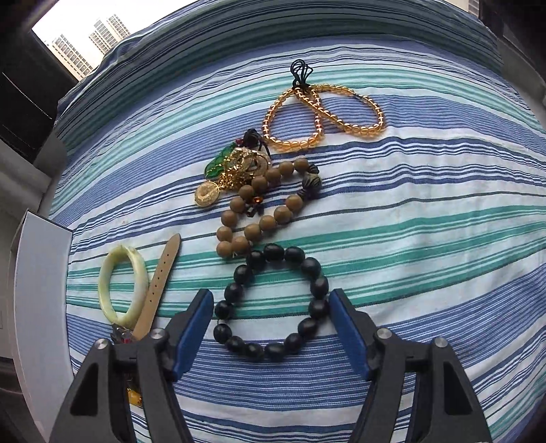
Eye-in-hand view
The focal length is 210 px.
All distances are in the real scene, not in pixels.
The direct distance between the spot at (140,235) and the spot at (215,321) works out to 0.114 metres.
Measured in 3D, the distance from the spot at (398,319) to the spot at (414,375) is 0.045 metres.
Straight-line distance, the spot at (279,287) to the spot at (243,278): 0.025 metres.
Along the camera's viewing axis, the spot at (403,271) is 0.122 metres out.
